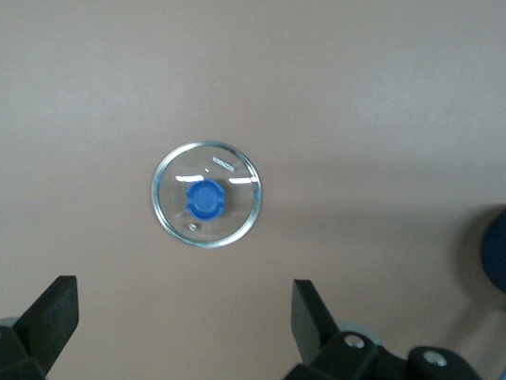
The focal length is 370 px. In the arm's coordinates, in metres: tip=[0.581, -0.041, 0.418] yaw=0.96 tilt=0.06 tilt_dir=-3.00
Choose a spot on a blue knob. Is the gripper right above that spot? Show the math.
Blue knob: pixel (206, 203)
Where the gripper would land: (211, 193)
Gap right in the image: about -0.007 m
Gap up in the image: about -0.014 m
Image right, in the arm's axes = (cos(yaw), sin(yaw)) = (cos(0.96), sin(0.96)) = (0.574, 0.819)
Image up, in the arm's axes = (-sin(yaw), cos(yaw)) = (-0.819, 0.574)
Move = gap right * image right + gap up * image up = -0.007 * (0.574, 0.819) + (-0.014) * (-0.819, 0.574) = (0.007, -0.014) m
Target = tip + move = (0.581, -0.041) + (0.007, -0.014) = (0.588, -0.055) m
Distance to move = sqrt(0.007^2 + (-0.014)^2) = 0.016 m
Lined up (within 0.02 m)? 0.016 < 0.02, so yes
